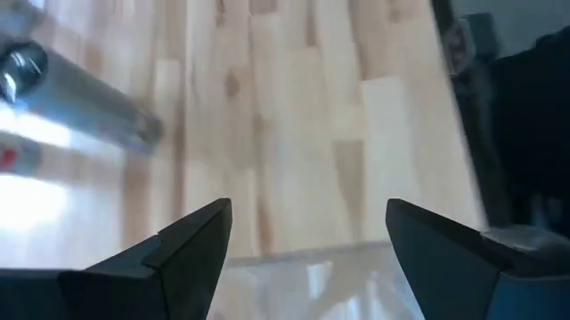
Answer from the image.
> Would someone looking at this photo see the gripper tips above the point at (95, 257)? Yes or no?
Yes
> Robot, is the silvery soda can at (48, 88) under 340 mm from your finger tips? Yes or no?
Yes
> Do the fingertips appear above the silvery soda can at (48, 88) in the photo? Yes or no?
No
